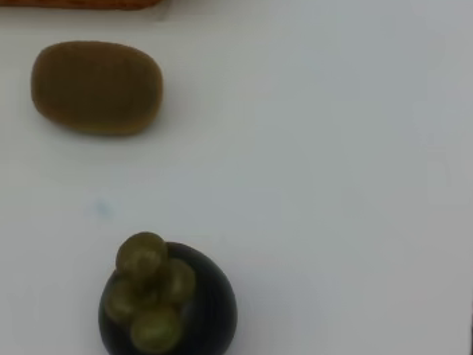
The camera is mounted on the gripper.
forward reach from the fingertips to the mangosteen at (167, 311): 184 mm
